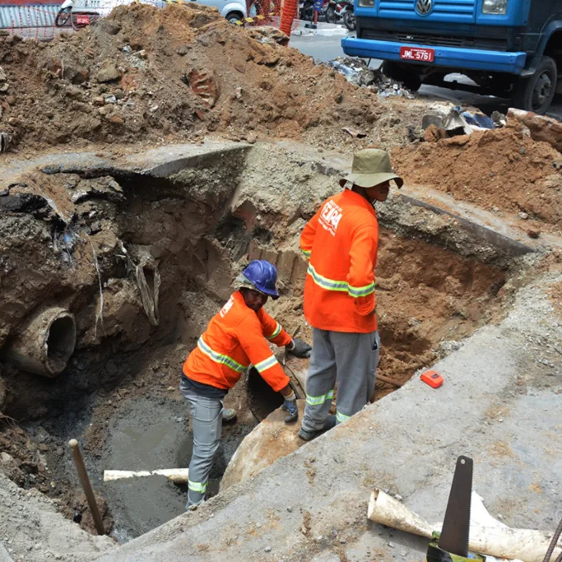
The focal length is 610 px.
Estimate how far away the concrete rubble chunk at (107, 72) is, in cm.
715.2
